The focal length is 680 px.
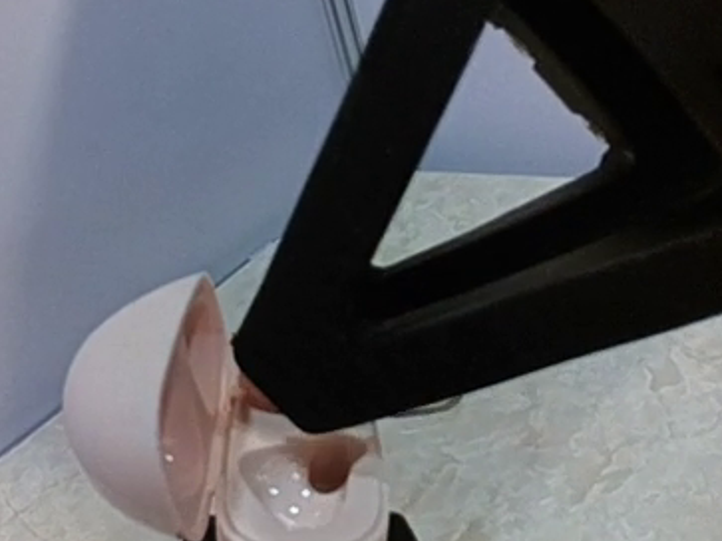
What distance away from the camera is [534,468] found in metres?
0.46

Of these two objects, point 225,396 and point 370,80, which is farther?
point 225,396

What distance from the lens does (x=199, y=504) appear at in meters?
0.07

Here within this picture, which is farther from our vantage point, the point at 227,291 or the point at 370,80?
the point at 227,291

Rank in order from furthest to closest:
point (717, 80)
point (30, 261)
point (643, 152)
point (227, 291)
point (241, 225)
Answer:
point (241, 225), point (227, 291), point (30, 261), point (643, 152), point (717, 80)

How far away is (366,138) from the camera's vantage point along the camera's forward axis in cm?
6.8

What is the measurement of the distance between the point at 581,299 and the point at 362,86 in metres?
0.03

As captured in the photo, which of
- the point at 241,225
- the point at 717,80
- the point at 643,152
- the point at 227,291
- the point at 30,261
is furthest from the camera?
the point at 241,225

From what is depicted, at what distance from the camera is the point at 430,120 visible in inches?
2.59

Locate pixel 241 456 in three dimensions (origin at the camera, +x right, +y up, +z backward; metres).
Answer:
(-0.014, -0.023, -0.080)

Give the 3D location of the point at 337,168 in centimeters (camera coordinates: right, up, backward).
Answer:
(-0.2, 1.1, -7.0)

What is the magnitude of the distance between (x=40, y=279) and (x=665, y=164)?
65.4cm

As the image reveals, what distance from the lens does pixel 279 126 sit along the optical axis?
2.896ft

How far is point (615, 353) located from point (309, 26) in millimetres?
625

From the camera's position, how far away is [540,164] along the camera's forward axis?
0.90m

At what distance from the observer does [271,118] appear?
87.2cm

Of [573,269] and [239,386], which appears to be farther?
[239,386]

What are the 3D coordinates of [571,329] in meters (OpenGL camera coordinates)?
(0.022, -0.006, -0.070)

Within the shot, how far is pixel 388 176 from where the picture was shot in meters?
0.07

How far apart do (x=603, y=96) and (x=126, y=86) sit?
68.3 centimetres

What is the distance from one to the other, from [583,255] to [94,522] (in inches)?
20.78

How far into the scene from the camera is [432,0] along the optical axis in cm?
6.0

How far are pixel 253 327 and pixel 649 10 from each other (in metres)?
0.06
